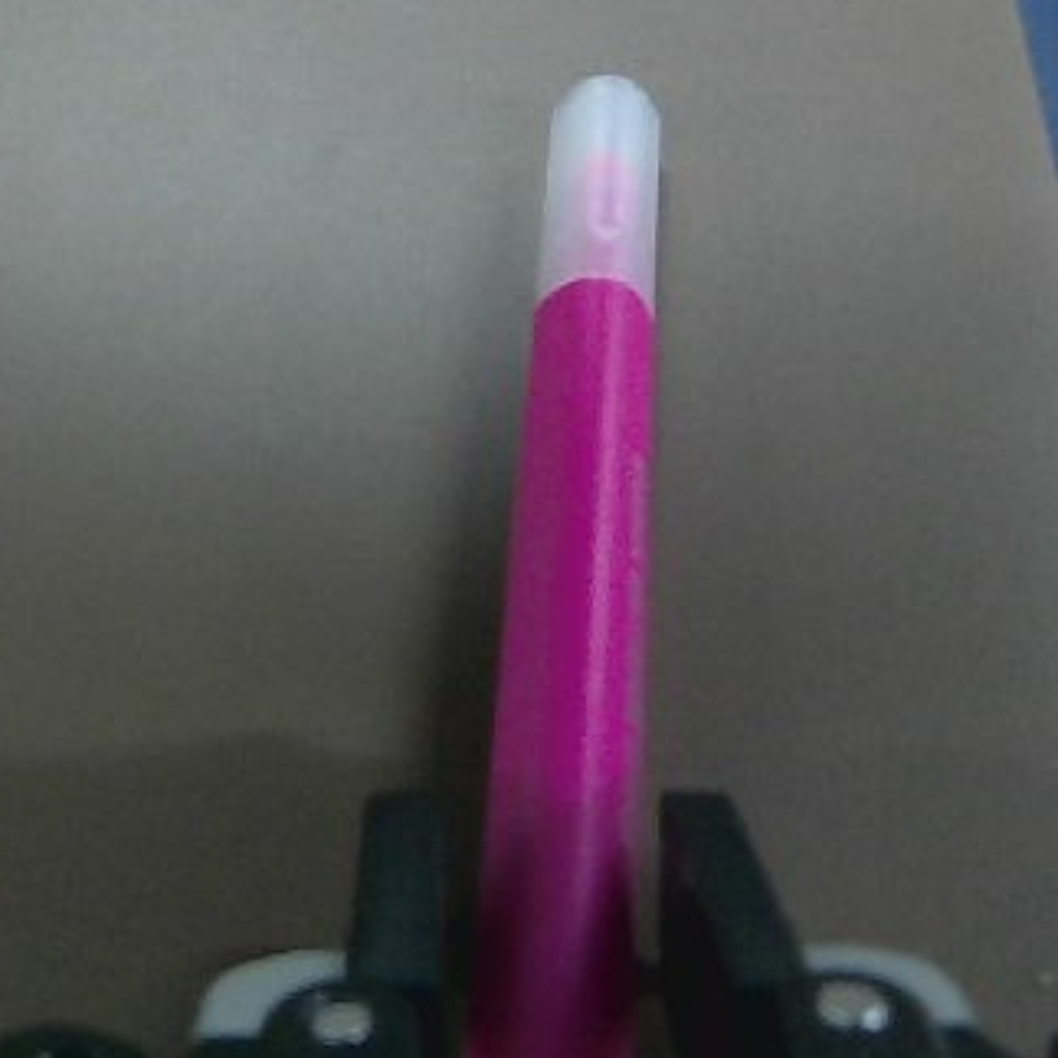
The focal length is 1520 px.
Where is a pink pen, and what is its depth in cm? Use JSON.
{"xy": [548, 1030], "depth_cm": 14.0}
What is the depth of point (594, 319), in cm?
18.9
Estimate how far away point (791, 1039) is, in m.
0.11
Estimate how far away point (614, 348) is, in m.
0.19
